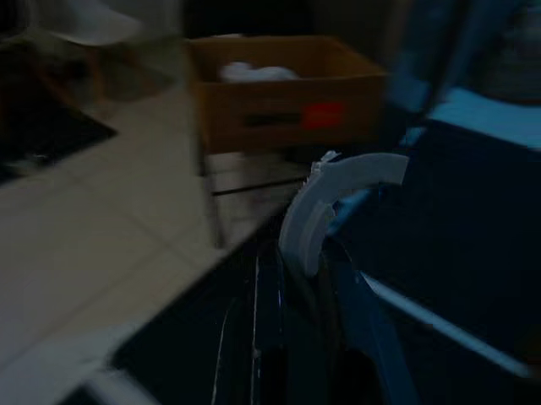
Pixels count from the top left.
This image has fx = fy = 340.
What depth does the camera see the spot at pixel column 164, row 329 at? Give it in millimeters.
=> 894 mm.
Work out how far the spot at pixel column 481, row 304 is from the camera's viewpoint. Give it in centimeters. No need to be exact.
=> 97 cm.
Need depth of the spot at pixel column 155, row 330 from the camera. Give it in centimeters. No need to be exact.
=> 89 cm.
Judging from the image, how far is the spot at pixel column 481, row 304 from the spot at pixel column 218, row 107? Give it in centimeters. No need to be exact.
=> 89 cm.
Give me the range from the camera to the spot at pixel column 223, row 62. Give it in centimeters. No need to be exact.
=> 96 cm.
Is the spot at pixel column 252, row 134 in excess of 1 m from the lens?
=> No.
